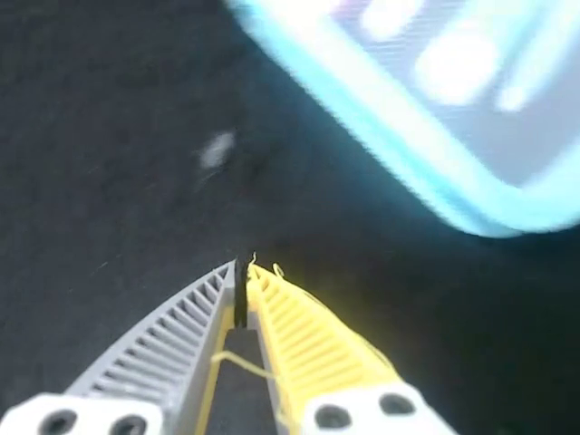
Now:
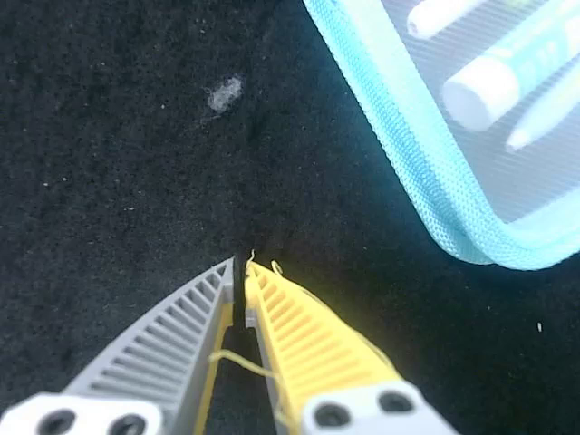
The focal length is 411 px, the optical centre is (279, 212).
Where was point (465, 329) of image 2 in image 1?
[510, 306]
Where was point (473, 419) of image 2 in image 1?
[550, 397]
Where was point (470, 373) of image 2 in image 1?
[531, 350]
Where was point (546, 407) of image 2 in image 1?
out of view
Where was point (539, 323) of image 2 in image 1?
out of view
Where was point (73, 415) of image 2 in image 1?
on the gripper
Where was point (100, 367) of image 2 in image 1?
on the gripper
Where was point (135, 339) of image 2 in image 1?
on the gripper
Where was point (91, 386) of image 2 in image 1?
on the gripper
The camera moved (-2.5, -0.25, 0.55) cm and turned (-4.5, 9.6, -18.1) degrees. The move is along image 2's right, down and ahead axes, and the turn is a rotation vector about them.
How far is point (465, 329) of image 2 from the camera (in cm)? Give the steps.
Match in image 1: (510, 306)
Lens distortion: small
Without the rotation = (510, 306) rotated by (4.5, -9.6, 18.1) degrees = (393, 319)
Shift in x = 393 - 465 = -72 px
Pixels from centre = 393 - 279 = 114 px
Depth = (focal length * move right - pixels from centre * move ahead) / shift = (411 * (-2.5) - 114 * 0.55) / (-72) = (-1027.5 - 62.7) / (-72) = -1090.2 / (-72) = 15.1 cm
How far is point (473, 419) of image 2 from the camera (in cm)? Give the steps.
Match in image 1: (550, 397)
Lens distortion: small
Without the rotation = (550, 397) rotated by (4.5, -9.6, 18.1) degrees = (398, 404)
Shift in x = 398 - 473 = -75 px
Pixels from centre = 398 - 279 = 119 px
Depth = (focal length * move right - pixels from centre * move ahead) / shift = (411 * (-2.5) - 119 * 0.55) / (-75) = (-1027.5 - 65.45) / (-75) = -1092.95 / (-75) = 14.6 cm
